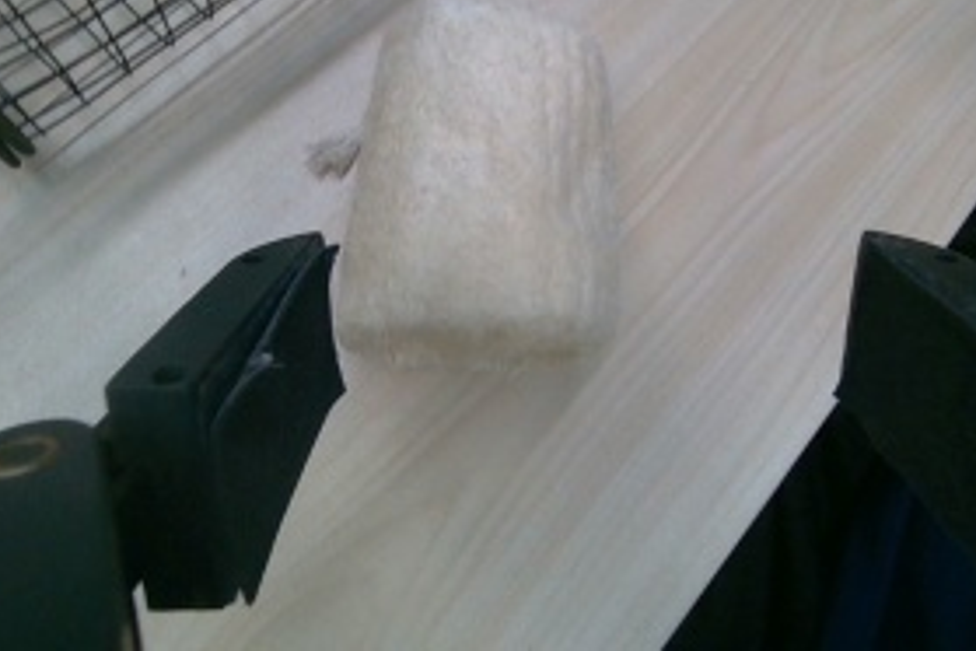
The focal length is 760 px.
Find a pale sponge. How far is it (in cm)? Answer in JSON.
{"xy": [477, 243], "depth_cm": 15.3}
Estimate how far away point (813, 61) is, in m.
0.259
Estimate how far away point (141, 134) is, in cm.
20.2
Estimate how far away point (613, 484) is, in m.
0.211
